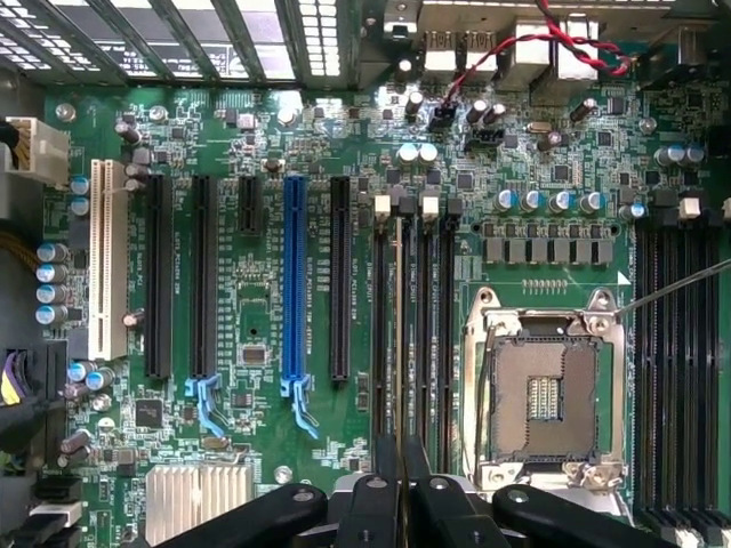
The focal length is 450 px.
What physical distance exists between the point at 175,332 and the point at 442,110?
0.514 ft

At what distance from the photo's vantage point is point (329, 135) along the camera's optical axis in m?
0.211

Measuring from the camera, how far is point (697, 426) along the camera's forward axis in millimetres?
212

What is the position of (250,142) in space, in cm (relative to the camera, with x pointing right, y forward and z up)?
(-5.3, 20.9, 6.4)

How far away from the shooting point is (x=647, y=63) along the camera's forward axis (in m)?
0.207

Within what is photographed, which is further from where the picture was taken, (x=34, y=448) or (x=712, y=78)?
(x=712, y=78)

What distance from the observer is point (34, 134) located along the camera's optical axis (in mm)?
182

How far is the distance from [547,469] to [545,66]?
0.593ft

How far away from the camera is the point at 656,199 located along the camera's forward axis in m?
0.209

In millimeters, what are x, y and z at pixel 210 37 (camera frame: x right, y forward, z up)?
(-59, 171, 93)

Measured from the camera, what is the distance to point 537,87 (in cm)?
20.2

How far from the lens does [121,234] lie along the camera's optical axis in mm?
200

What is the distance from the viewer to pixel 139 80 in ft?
0.674

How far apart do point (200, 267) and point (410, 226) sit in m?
0.098

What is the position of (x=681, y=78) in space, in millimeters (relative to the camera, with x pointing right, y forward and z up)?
(147, 206, 93)

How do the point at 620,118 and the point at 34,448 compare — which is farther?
the point at 620,118

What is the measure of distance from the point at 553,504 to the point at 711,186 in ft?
0.662

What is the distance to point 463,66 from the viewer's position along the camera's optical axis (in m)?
0.201

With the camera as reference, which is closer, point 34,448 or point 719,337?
point 34,448

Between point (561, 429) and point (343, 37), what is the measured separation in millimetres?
195

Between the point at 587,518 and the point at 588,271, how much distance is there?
15.2cm

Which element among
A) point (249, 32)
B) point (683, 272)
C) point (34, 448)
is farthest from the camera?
point (683, 272)

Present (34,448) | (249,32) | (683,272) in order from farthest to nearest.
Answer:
1. (683,272)
2. (34,448)
3. (249,32)
